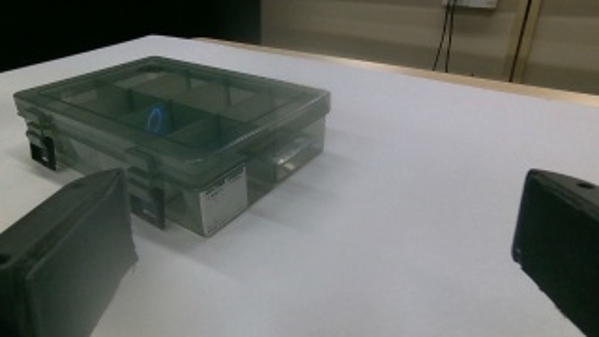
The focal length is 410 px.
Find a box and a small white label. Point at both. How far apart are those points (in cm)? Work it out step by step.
Box: at (148, 133), depth ≈ 23.1 cm
Small white label: at (225, 197), depth ≈ 22.3 cm
Gap in the image plane ≈ 5.7 cm
Depth gap = 23.1 - 22.3 = 0.8 cm
Distance = sqrt(gap in the image plane^2 + depth gap^2) = sqrt(5.7^2 + 0.8^2) = 5.8 cm
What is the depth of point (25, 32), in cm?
78.9
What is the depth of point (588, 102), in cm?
43.5
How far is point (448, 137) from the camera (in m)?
0.324
